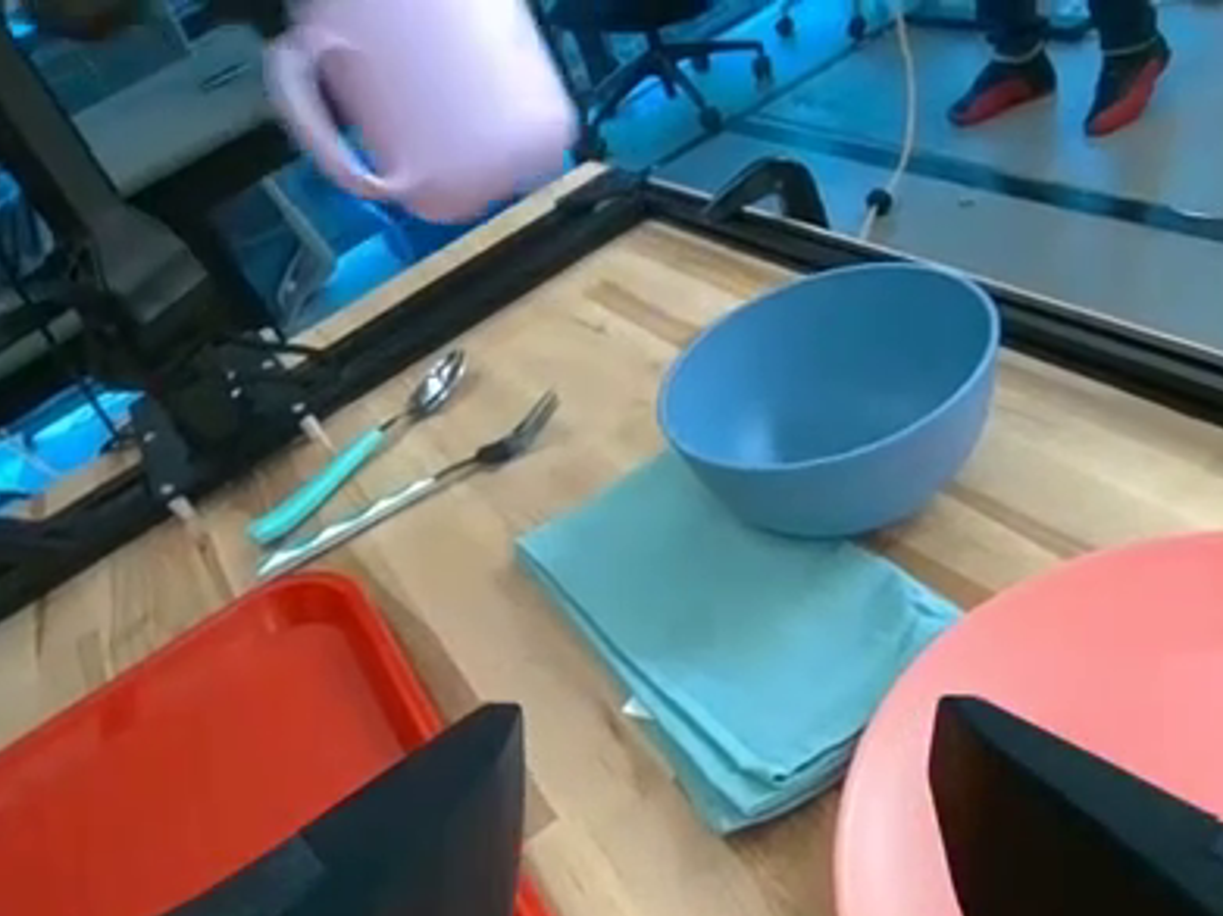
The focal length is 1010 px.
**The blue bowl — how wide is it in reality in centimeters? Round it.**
15

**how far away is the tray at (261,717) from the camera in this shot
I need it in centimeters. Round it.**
51

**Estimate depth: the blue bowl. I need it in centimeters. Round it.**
50

